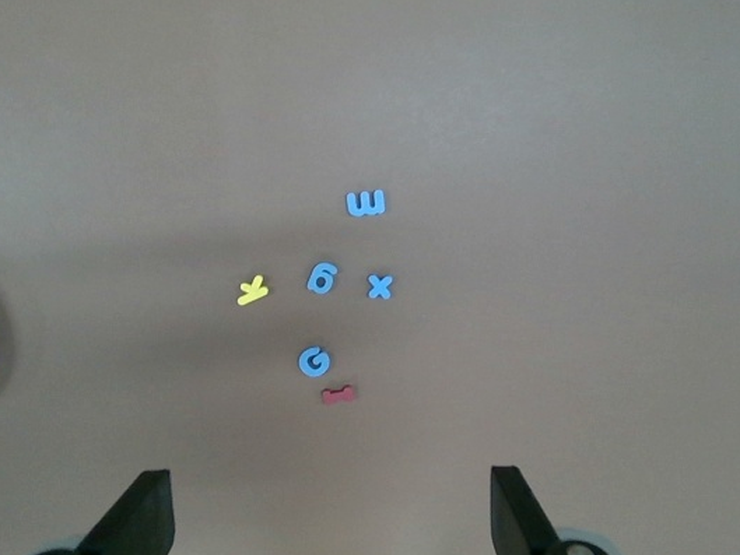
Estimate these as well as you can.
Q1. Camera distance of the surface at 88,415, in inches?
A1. That's 23.4 in.

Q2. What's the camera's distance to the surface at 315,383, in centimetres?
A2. It's 58.8 cm away.

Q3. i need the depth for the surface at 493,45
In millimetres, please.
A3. The surface at 493,45 sits about 517 mm away.

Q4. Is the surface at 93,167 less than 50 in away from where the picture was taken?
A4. Yes.

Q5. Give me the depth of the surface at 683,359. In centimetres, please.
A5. I'd say 58.2 cm.

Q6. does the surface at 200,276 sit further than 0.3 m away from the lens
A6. Yes.

